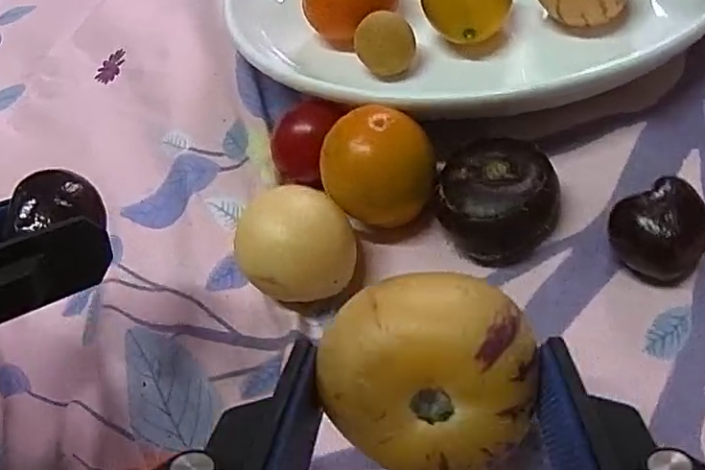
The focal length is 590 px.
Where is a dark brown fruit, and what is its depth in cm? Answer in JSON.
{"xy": [497, 197], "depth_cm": 18.3}
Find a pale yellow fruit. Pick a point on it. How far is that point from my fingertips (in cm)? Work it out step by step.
Where the fingertips would meet: pixel (438, 369), depth ≈ 12.9 cm
Pale yellow fruit: pixel (296, 243), depth ≈ 17.4 cm
Forward = object depth - fingertip depth = 17.4 - 12.9 = 4.5 cm
Right of the fingertips ≈ -4.2 cm
Down from the fingertips ≈ -2.6 cm
Distance = √(forward² + right² + down²) = √(4.5² + (-4.2)² + (-2.6)²) = 6.7 cm
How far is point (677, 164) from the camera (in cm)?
19.6
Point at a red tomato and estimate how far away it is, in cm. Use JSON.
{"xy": [302, 139], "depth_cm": 21.2}
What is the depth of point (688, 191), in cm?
17.1
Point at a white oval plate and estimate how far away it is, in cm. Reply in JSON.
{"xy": [595, 72], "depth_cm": 18.5}
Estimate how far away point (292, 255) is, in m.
0.17
